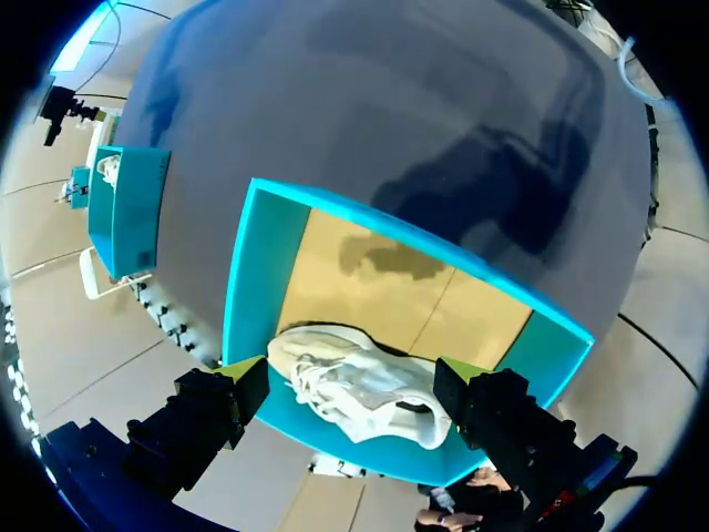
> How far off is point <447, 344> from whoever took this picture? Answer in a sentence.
Its depth is about 0.31 metres.
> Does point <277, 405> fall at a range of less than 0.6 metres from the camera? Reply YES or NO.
YES
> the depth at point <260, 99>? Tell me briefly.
Roughly 0.30 metres.
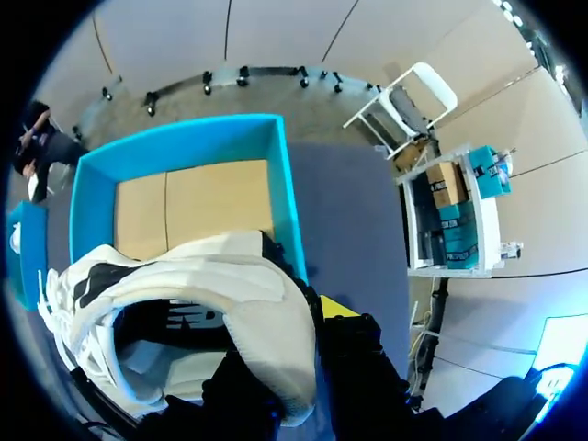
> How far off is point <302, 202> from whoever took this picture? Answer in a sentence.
Its depth is about 0.39 metres.
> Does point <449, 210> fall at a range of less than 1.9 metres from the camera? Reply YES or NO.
YES
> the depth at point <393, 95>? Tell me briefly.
Roughly 1.05 metres.
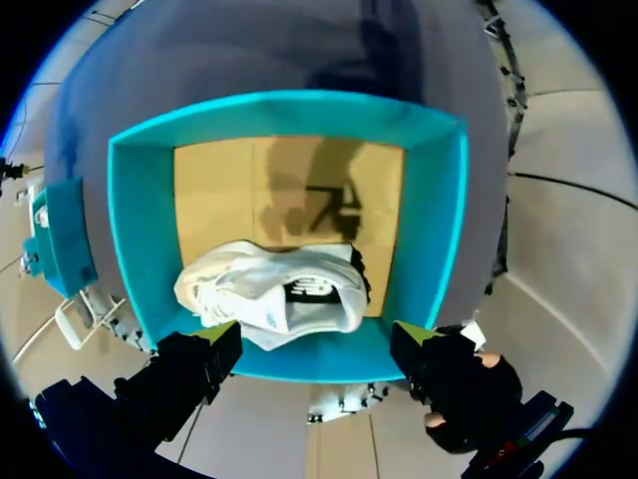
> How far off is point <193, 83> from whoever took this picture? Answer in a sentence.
Its depth is about 0.23 metres.
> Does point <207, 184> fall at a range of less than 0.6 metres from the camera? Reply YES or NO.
YES
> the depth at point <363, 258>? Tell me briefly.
Roughly 0.31 metres.
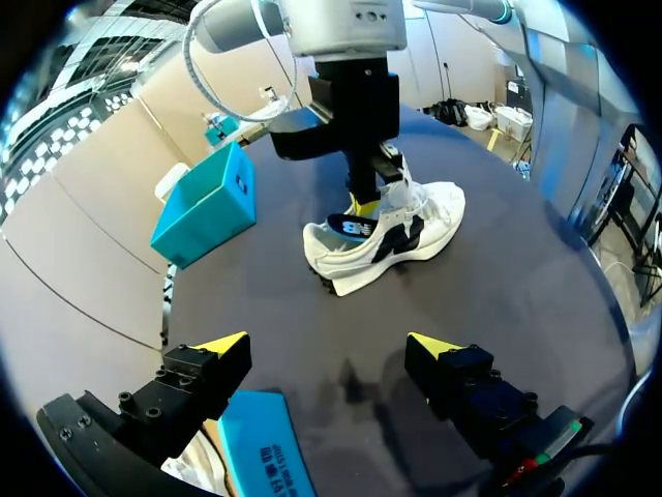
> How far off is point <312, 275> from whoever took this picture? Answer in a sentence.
Its depth is about 0.39 metres.
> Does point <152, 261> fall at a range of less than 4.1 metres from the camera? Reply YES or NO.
YES
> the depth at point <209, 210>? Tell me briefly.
Roughly 0.46 metres.
